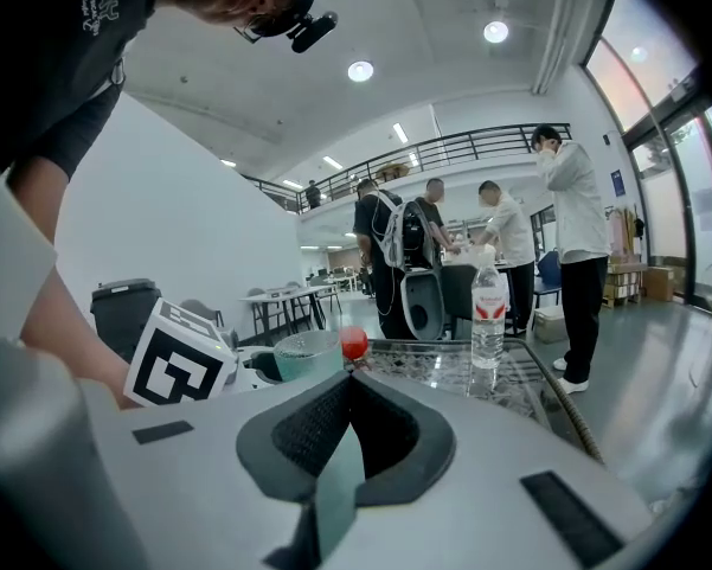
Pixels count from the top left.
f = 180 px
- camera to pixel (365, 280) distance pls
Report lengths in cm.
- I'd estimate 530.9 cm.
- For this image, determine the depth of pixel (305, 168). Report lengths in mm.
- Pixel (305, 168) sits about 6189 mm away.
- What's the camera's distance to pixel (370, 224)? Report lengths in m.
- That's 1.101 m.
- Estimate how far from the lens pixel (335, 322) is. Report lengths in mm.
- It's roughly 3238 mm from the lens.
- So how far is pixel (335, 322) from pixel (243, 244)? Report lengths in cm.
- ~203.3 cm
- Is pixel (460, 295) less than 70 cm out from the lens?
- no
